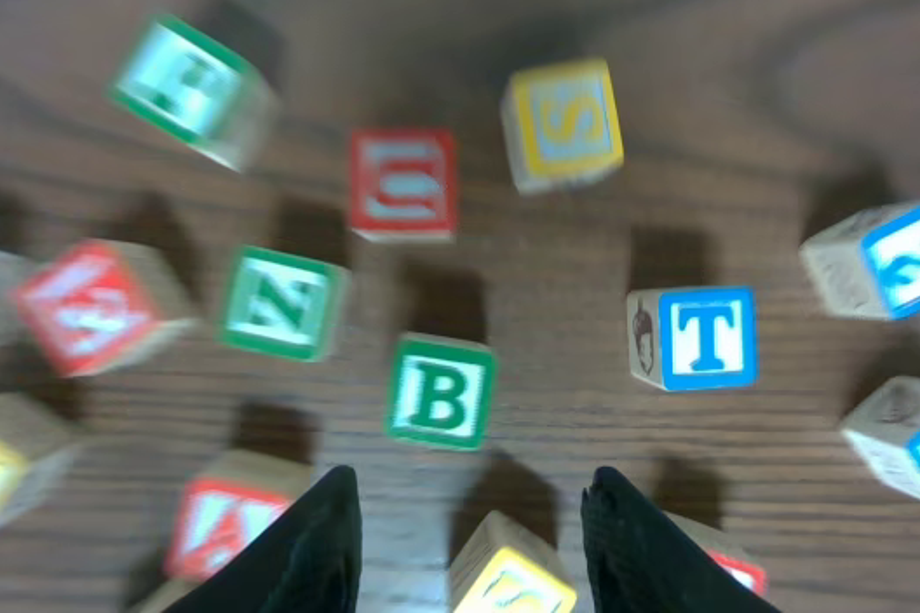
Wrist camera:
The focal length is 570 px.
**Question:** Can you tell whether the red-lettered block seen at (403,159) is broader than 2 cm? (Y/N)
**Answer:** Y.

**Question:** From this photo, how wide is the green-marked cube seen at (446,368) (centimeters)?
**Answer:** 3.0 cm

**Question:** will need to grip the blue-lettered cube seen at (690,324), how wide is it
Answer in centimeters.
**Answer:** It's about 3.9 cm across.

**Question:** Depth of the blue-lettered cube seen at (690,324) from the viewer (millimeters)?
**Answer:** Depth: 174 mm.

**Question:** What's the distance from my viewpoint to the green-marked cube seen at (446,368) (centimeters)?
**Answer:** It's 16.9 cm away.

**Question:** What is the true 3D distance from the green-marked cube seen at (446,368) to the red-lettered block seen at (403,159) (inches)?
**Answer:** Just about 2.5 in.

